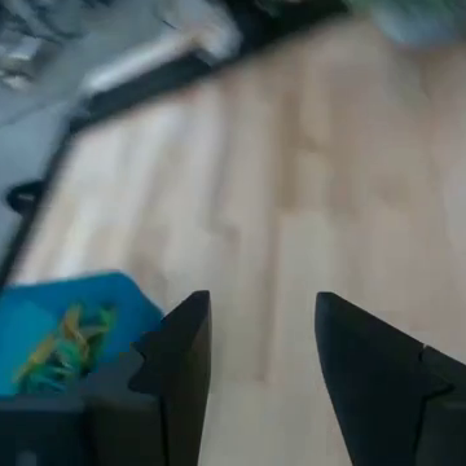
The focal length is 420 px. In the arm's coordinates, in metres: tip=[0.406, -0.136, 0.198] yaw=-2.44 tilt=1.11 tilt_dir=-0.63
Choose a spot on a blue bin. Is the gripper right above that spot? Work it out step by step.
Blue bin: at (31, 306)
Going straight down, the gripper lands at: (390, 462)
Offset right in the picture ~ -0.328 m
Offset up in the picture ~ 0.179 m
Picture right, in the arm's axes = (cos(yaw), sin(yaw)) = (cos(-2.44), sin(-2.44)) = (-0.764, -0.645)
Picture up, in the arm's axes = (-sin(yaw), cos(yaw)) = (0.645, -0.764)
Move = offset right * picture right + offset up * picture up = -0.328 * (-0.764, -0.645) + 0.179 * (0.645, -0.764) = (0.366, 0.075) m
Target = tip + move = (0.406, -0.136) + (0.366, 0.075) = (0.772, -0.061) m
Length of the move = sqrt(0.366**2 + 0.075**2) = 0.374 m
Lined up (within 0.02 m)? 0.374 >= 0.02, so no
